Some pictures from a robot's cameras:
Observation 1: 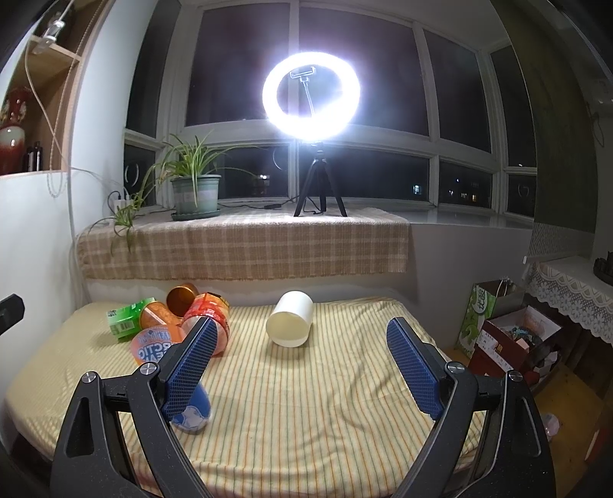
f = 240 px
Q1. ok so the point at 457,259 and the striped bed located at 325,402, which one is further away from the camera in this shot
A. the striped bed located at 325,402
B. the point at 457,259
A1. B

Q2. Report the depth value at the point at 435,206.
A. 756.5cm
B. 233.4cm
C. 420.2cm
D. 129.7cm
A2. D

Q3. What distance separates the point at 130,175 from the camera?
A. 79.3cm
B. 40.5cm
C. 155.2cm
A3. A

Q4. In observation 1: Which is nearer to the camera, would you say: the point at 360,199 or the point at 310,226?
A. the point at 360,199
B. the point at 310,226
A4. B

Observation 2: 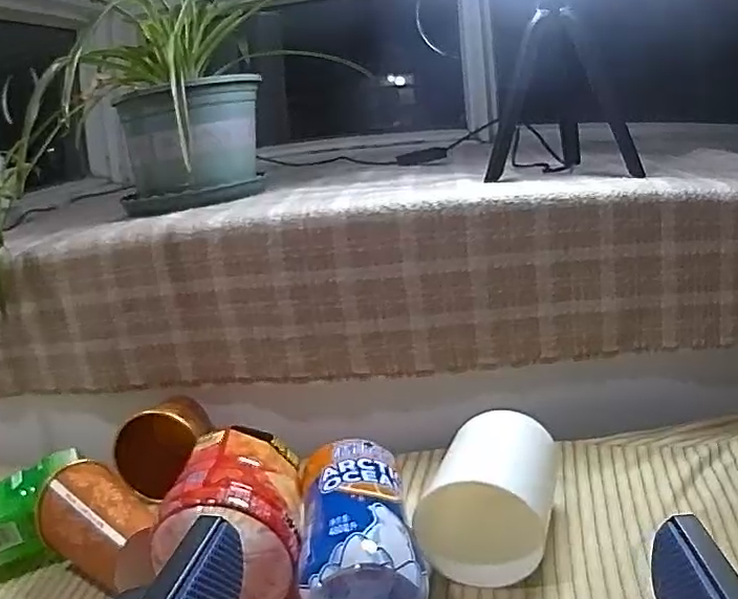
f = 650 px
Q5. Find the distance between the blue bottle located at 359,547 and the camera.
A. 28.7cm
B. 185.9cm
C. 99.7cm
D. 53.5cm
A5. A

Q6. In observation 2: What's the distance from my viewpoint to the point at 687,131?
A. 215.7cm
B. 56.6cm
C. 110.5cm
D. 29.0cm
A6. C

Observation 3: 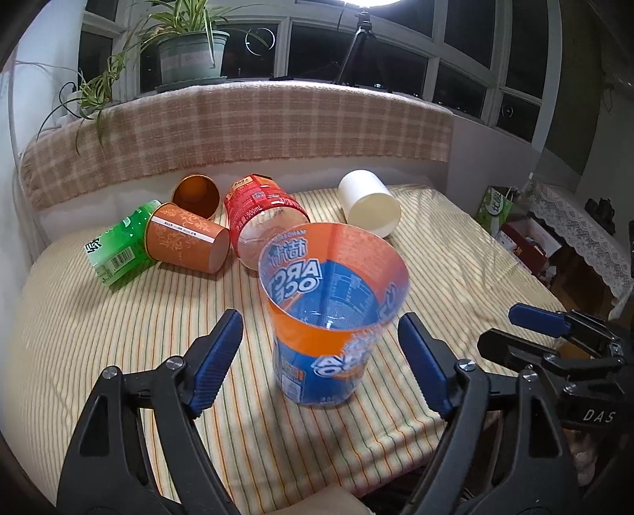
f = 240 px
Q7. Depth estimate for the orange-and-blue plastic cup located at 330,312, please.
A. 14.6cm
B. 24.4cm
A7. A

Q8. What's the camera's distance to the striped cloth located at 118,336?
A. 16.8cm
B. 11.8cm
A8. A

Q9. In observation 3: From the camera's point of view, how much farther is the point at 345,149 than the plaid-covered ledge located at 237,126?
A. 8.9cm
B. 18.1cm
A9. A

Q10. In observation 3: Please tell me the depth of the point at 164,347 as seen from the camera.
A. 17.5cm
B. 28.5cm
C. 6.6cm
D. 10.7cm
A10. A

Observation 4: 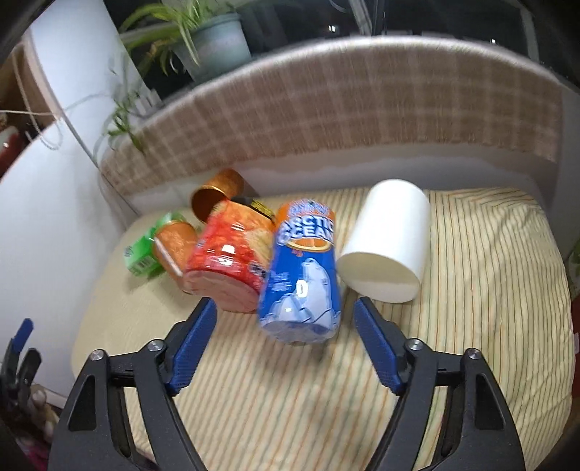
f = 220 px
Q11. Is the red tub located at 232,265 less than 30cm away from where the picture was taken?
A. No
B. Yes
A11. B

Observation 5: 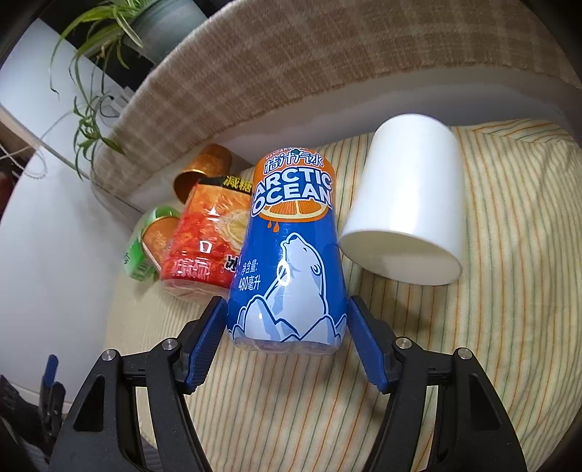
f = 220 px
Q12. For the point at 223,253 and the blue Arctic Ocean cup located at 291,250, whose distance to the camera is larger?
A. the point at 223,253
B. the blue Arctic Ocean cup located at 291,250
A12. A

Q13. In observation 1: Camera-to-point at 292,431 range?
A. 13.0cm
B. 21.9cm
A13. B

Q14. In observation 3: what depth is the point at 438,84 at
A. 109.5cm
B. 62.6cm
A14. A

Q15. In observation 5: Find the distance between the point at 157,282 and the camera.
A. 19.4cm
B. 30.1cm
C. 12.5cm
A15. B

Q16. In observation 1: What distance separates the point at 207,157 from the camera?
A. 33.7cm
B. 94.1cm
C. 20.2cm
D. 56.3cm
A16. D

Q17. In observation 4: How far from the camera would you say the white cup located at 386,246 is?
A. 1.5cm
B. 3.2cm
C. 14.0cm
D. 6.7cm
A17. C

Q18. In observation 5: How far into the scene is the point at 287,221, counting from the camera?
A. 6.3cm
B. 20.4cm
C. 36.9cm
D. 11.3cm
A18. D

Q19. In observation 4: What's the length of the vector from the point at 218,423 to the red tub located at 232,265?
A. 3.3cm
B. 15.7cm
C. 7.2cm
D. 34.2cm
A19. B

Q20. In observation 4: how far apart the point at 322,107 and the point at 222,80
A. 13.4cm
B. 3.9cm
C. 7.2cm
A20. A

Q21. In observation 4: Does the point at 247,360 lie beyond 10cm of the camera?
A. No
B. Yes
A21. B

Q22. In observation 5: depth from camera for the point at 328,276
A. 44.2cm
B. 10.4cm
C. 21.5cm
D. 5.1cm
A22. B

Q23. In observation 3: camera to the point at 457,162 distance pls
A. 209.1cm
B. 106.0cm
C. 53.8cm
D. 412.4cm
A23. C

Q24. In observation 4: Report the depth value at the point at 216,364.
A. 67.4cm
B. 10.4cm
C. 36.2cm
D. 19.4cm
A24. D

